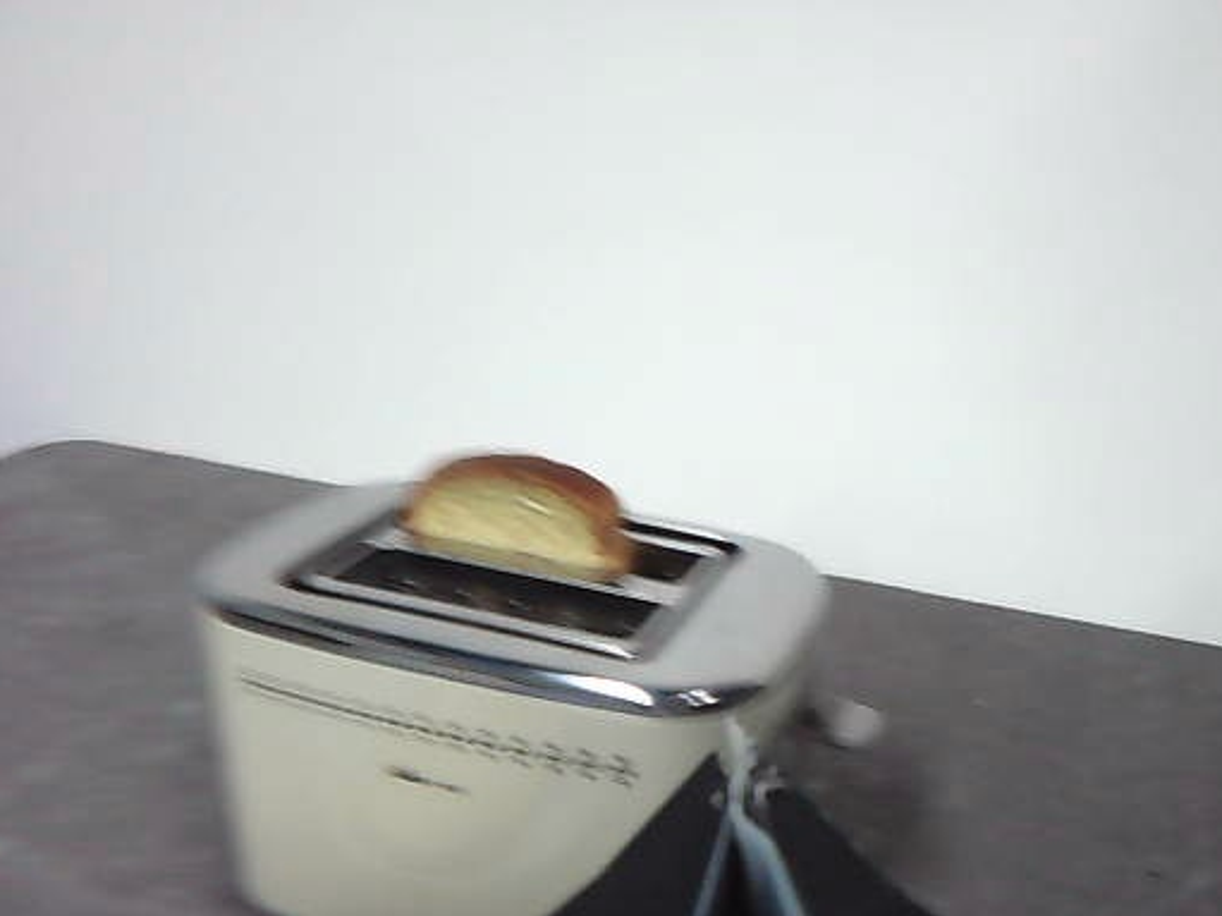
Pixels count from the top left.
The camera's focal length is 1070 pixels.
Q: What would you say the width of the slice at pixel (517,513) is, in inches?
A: 1.9 in
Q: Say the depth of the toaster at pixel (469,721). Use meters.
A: 0.402 m
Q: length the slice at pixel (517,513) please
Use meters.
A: 0.095 m
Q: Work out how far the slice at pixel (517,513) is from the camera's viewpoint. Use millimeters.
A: 456 mm
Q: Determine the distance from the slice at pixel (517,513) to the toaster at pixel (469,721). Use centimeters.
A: 9.8 cm
